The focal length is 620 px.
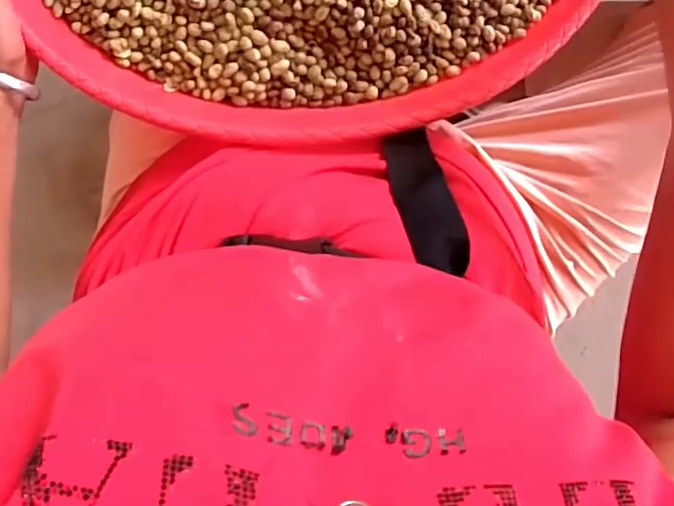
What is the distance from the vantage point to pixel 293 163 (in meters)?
0.354

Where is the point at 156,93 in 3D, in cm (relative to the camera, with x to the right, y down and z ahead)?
(-11.6, -10.1, 37.3)

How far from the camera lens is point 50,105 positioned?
2.659 feet

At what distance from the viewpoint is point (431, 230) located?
1.076 feet

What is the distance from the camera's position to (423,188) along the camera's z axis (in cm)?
33.8

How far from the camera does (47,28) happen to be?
34.4cm

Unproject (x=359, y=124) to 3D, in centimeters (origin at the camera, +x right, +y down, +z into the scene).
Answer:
(1.4, -7.9, 37.6)

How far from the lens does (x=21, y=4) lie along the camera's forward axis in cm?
33.5

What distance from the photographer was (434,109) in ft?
1.243

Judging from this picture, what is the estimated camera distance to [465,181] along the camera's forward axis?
0.391 m

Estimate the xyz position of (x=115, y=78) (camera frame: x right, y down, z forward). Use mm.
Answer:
(-142, -110, 364)

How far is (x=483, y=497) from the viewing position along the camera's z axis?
6.62 inches
